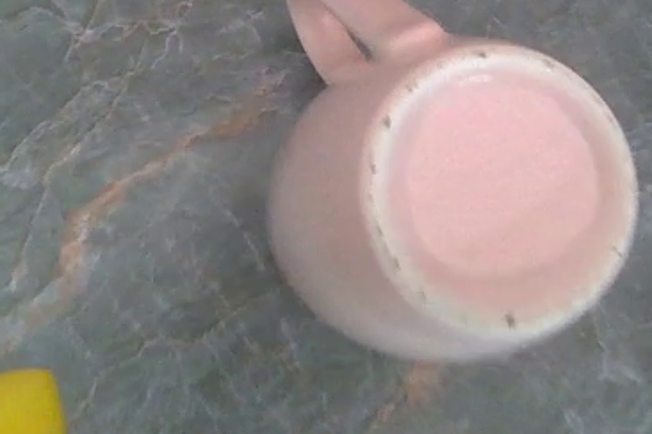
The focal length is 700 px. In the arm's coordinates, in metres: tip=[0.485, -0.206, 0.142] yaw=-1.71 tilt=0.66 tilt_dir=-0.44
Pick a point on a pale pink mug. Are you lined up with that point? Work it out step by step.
Pale pink mug: at (453, 207)
Where the gripper would land if it went straight down: (287, 309)
Error right in the image ≈ 0.021 m
Error up in the image ≈ 0.026 m
Image right, in the arm's axes = (cos(yaw), sin(yaw)) = (cos(-1.71), sin(-1.71)) = (-0.139, -0.990)
Image up, in the arm's axes = (-sin(yaw), cos(yaw)) = (0.990, -0.139)
Move = error right × image right + error up × image up = 0.021 × (-0.139, -0.990) + 0.026 × (0.990, -0.139) = (0.023, -0.024) m
Target = tip + move = (0.485, -0.206) + (0.023, -0.024) = (0.508, -0.230) m
Length of the move = √(0.023² + (-0.024)²) = 0.033 m
Lined up (within 0.02 m)? 0.033 ≥ 0.02, so no
